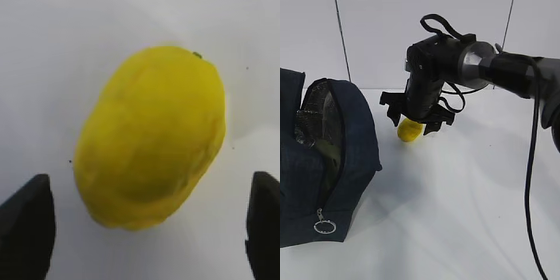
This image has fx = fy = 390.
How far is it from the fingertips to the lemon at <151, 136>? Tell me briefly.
Measured from the fingertips, the lemon at <151, 136> is 1.9 centimeters away.
